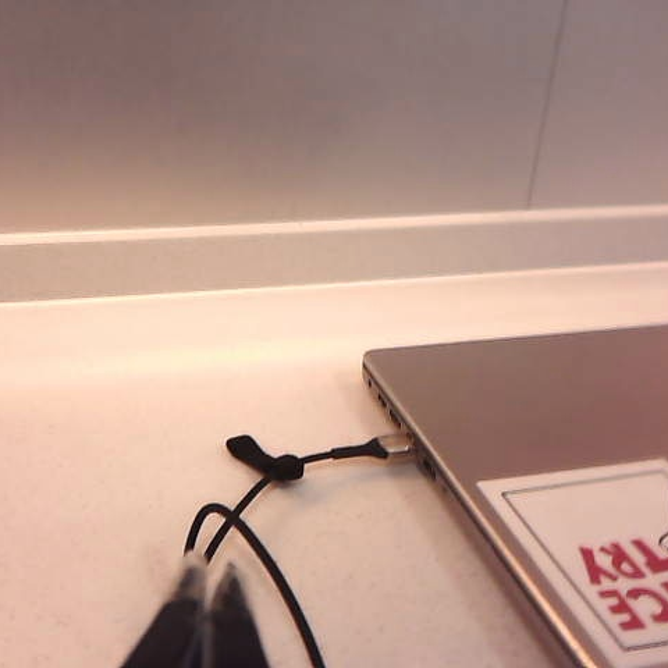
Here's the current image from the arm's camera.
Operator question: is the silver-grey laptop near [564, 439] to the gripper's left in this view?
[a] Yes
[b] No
b
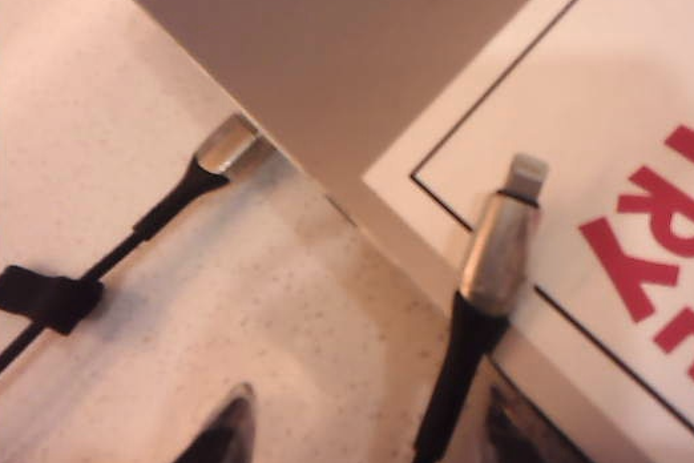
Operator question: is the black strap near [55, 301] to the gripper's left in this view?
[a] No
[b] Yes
b
